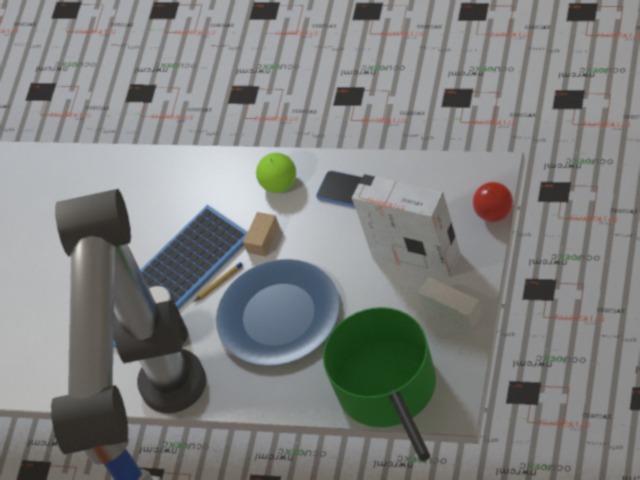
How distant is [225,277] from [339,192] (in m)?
0.29

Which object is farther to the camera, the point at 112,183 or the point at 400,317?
the point at 112,183

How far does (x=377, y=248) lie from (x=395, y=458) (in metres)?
0.72

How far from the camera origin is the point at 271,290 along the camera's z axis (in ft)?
14.82

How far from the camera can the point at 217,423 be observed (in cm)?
437.6

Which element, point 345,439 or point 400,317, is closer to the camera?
point 400,317

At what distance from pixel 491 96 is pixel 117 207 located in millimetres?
1787

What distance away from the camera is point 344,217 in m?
4.59

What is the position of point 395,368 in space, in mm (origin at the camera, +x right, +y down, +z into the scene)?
(145, 246, 4351)

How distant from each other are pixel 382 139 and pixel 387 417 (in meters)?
1.41

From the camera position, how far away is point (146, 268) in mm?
4599

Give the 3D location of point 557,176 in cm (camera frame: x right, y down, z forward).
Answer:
(56.2, -15.0, 536.9)

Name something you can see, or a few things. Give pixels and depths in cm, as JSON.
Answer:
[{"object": "pen", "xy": [219, 281], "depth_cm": 455.1}]

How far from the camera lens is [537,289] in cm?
519.8

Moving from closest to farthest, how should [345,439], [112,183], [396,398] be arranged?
[396,398]
[112,183]
[345,439]

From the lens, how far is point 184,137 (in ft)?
18.64

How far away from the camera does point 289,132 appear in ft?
18.43

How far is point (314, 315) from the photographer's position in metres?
4.46
